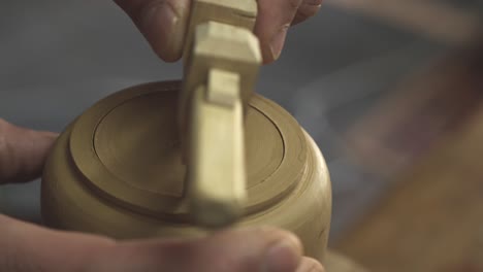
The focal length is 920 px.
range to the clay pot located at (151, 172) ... 295 mm
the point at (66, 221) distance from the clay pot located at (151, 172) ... 31 mm
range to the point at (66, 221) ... 295 mm
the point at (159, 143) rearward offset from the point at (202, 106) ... 58 mm
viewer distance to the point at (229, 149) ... 237 mm
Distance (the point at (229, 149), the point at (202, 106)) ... 18 mm
